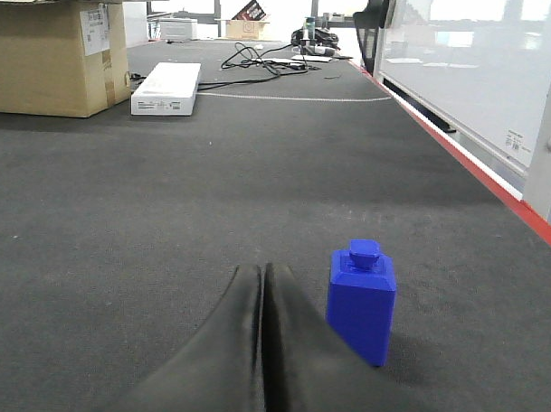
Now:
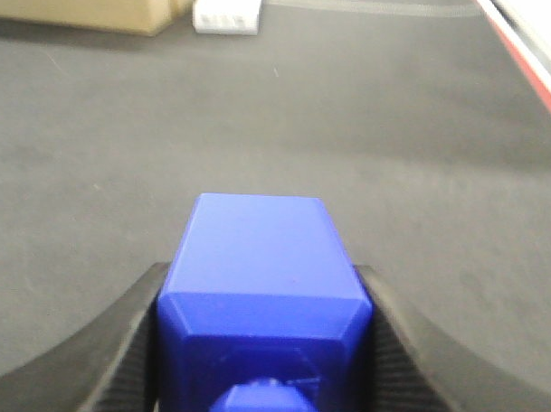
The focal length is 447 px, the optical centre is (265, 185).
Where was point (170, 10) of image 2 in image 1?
[107, 97]
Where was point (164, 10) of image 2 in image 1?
[100, 97]
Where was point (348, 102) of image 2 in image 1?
[279, 162]
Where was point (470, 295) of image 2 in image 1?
[406, 303]
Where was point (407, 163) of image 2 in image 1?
[337, 203]
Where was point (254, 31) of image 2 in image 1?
[189, 113]
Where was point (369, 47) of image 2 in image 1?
[296, 124]
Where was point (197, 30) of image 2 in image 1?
[133, 112]
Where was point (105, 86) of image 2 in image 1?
[34, 157]
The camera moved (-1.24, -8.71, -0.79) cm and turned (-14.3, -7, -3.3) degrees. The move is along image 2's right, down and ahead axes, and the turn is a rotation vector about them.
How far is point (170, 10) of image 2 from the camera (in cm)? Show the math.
Same point in image 1: (107, 97)
Lens distortion: small
With the camera's turn undone = (107, 97) rotated by (14.3, 7, 3.3) degrees = (164, -30)
Shift in y = -30 - 10 = -40 px
Pixels from centre = -30 - 185 = -215 px
Depth = (focal length * move down - pixels from centre * move ahead) / shift = (447 * (-8.71) - (-215) * (-0.79)) / (-40) = (-3893.37 - 169.85) / (-40) = -4063.22 / (-40) = 101.6 cm
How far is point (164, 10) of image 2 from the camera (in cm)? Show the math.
Same point in image 1: (100, 97)
Lens distortion: small
With the camera's turn undone = (100, 97) rotated by (14.3, 7, 3.3) degrees = (157, -30)
Shift in y = -30 - 10 = -40 px
Pixels from centre = -30 - 185 = -215 px
Depth = (focal length * move down - pixels from centre * move ahead) / shift = (447 * (-8.71) - (-215) * (-0.79)) / (-40) = (-3893.37 - 169.85) / (-40) = -4063.22 / (-40) = 101.6 cm
